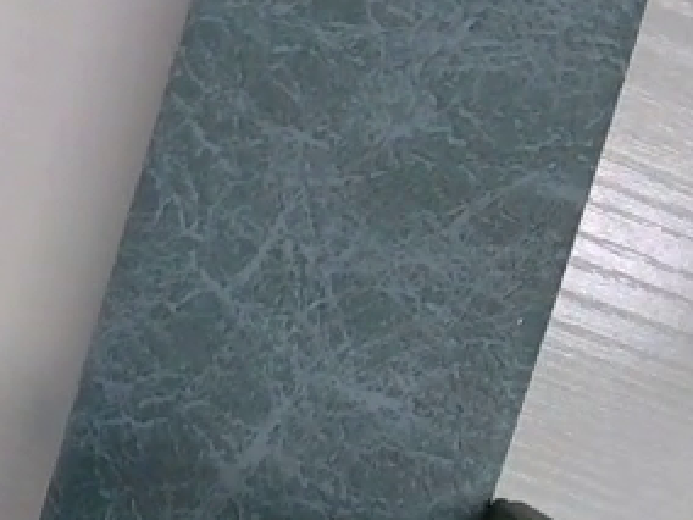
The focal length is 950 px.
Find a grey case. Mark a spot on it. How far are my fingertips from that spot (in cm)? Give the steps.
Where the fingertips would meet: pixel (201, 514), depth: about 14.9 cm
Grey case: pixel (418, 3), depth: about 13.0 cm
Ahead = object depth - fingertip depth = 13.0 - 14.9 = -1.9 cm
Right of the fingertips: about 3.0 cm
Down from the fingertips: about -7.2 cm
Straight-line distance = sqrt(ahead^2 + right^2 + down^2) = sqrt((-1.9)^2 + 3.0^2 + (-7.2)^2) = 8.0 cm
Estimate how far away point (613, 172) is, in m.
0.166
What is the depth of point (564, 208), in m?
0.131
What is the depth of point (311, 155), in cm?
13.1
